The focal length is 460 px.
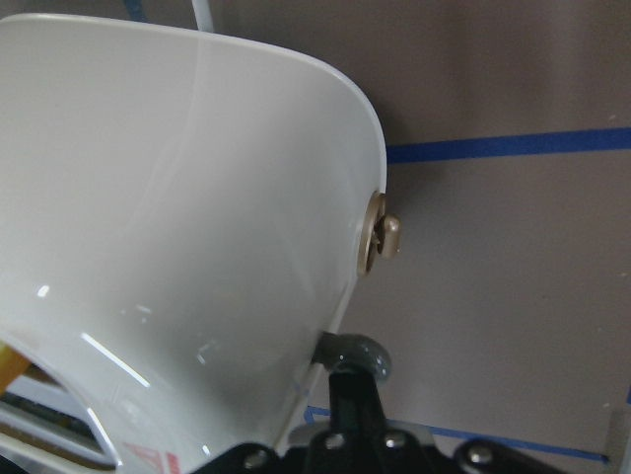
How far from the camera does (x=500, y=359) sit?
0.29m

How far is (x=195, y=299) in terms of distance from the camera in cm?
11.5

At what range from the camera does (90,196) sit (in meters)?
0.12

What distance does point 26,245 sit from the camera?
11.0cm

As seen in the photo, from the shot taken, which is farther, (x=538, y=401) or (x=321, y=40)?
(x=538, y=401)

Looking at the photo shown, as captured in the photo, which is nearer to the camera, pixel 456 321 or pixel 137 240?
pixel 137 240

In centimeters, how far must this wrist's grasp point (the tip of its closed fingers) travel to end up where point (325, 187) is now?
7.7

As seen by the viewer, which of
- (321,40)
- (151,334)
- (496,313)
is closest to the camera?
(151,334)

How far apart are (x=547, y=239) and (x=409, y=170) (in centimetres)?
7.8

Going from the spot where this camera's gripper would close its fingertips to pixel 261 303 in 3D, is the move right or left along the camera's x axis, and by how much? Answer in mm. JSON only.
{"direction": "left", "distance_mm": 28}

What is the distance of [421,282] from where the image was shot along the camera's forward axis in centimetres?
27.3

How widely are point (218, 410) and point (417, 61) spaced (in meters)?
0.16

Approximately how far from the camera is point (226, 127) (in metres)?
0.15

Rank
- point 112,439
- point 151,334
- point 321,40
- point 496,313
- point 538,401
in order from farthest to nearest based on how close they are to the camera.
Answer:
point 538,401 > point 496,313 > point 321,40 > point 112,439 > point 151,334

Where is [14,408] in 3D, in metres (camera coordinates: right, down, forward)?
(-0.117, 0.066, 0.172)

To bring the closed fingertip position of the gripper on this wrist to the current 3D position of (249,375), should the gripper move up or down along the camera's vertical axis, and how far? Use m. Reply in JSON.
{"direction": "up", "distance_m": 0.021}

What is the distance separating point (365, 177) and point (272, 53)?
6.4 cm

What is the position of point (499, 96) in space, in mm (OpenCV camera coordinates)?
(76, -59, 194)

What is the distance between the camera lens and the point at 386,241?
7.94 inches

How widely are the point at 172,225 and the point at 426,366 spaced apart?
249mm

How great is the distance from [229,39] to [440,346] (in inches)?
8.84

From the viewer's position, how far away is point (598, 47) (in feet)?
0.56

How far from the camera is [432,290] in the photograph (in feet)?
0.90

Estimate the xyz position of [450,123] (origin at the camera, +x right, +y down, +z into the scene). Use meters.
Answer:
(0.059, -0.050, 0.208)

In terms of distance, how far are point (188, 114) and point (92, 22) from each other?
0.10 metres

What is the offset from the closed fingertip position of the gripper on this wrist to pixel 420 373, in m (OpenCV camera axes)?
(0.060, 0.040, 0.168)

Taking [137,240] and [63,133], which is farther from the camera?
[63,133]
